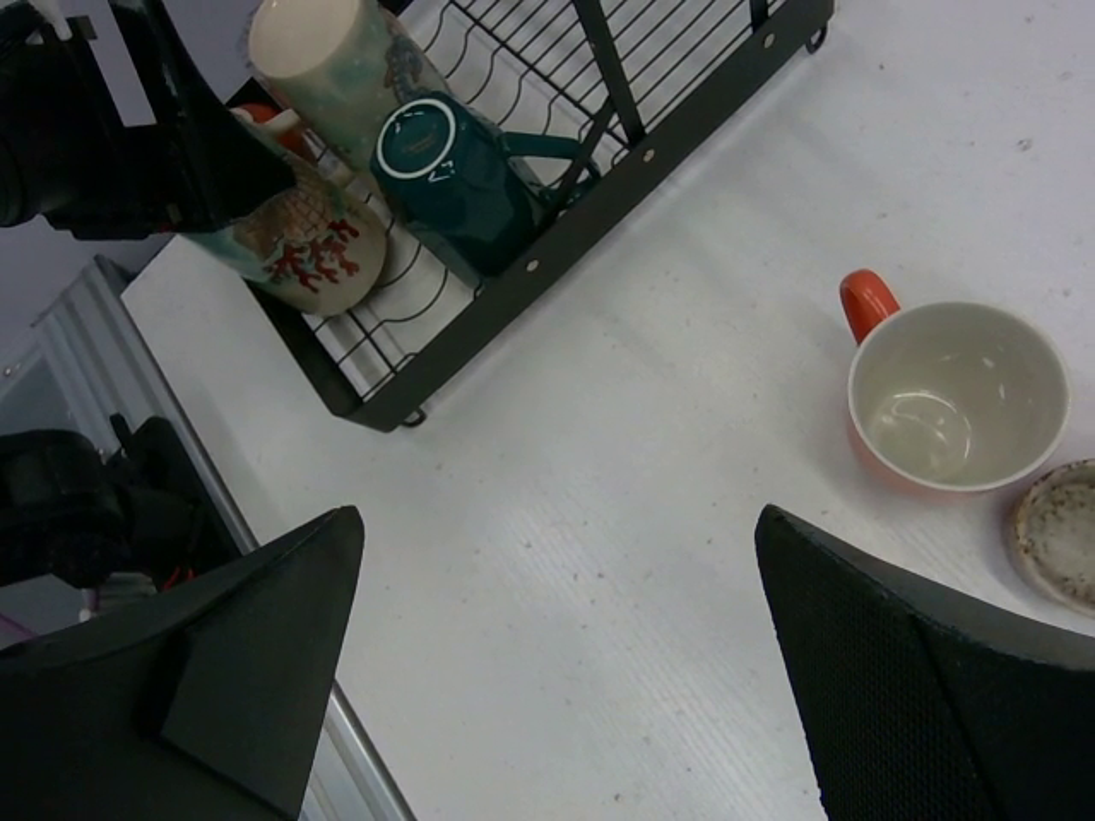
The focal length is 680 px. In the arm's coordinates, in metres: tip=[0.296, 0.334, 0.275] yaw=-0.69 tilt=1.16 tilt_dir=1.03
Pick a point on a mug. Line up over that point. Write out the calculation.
Mug: at (960, 394)
Spot straight below the gripper: (709, 560)
Error right in the picture ≈ 0.133 m
Error up in the picture ≈ 0.076 m
Picture right, in the arm's axes = (cos(yaw), sin(yaw)) = (cos(-0.69), sin(-0.69)) = (0.771, -0.637)
Picture up, in the arm's axes = (-sin(yaw), cos(yaw)) = (0.637, 0.771)
Move = error right * picture right + error up * picture up = 0.133 * (0.771, -0.637) + 0.076 * (0.637, 0.771) = (0.151, -0.026) m
New position = tip + move = (0.296, 0.334) + (0.151, -0.026) = (0.447, 0.308) m
Length of the move = sqrt(0.151^2 + (-0.026)^2) = 0.153 m
Lined up to begin with (within 0.02 m)? 0.153 >= 0.02, so no
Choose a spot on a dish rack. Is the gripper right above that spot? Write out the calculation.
Dish rack: at (553, 84)
Spot straight below the gripper: (709, 560)
Error right in the picture ≈ -0.087 m
Error up in the picture ≈ 0.334 m
Picture right, in the arm's axes = (cos(yaw), sin(yaw)) = (cos(-0.69), sin(-0.69)) = (0.771, -0.637)
Picture up, in the arm's axes = (-sin(yaw), cos(yaw)) = (0.637, 0.771)
Move = error right * picture right + error up * picture up = -0.087 * (0.771, -0.637) + 0.334 * (0.637, 0.771) = (0.146, 0.313) m
New position = tip + move = (0.296, 0.334) + (0.146, 0.313) = (0.442, 0.647) m
Length of the move = sqrt(0.146^2 + 0.313^2) = 0.345 m
Lined up (within 0.02 m)? 0.345 >= 0.02, so no
